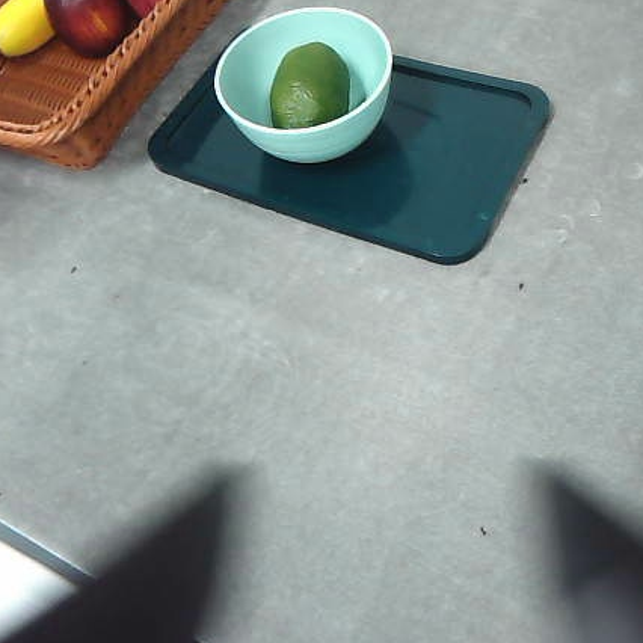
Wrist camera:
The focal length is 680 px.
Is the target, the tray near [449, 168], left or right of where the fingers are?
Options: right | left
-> right
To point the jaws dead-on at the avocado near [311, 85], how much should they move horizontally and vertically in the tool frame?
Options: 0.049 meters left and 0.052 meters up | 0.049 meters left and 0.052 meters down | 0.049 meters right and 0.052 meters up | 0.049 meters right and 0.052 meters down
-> 0.049 meters left and 0.052 meters up
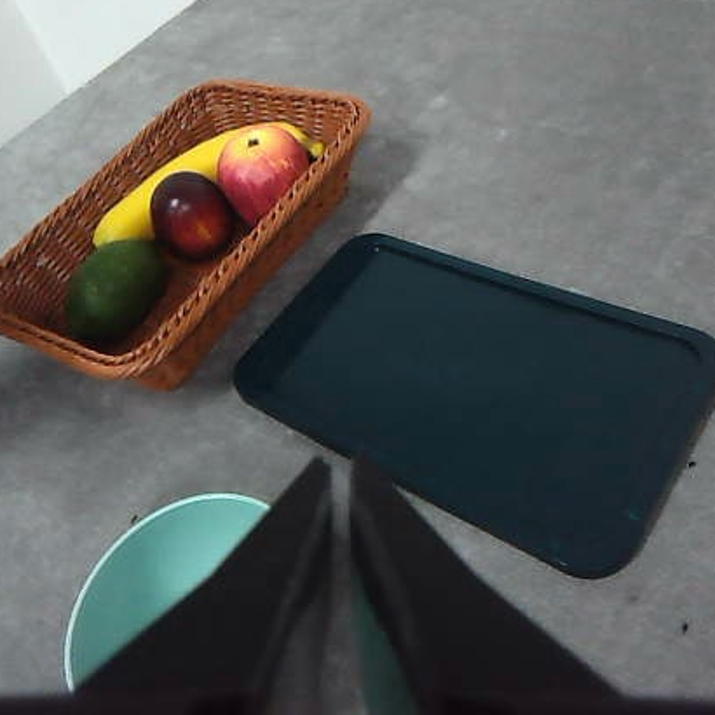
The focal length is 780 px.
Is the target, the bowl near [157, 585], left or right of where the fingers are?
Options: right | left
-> left
